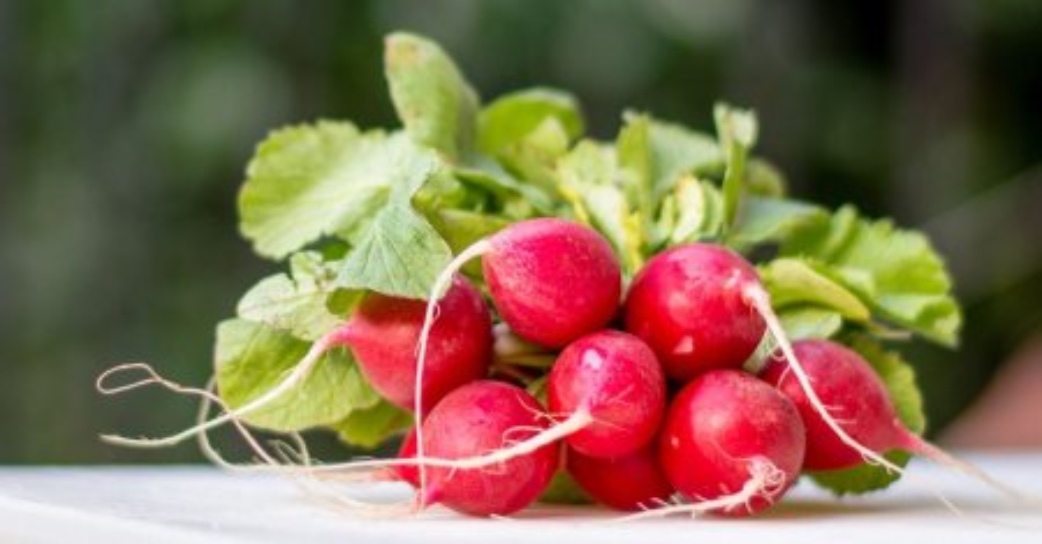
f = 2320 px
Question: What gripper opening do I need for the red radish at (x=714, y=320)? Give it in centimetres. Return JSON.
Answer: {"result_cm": 2.7}

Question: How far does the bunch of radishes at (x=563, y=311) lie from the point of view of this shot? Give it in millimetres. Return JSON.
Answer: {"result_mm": 464}

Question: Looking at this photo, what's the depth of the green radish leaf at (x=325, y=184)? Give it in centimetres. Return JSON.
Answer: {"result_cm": 52.6}

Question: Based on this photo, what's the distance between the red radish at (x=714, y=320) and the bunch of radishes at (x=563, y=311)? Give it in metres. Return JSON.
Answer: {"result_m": 0.031}

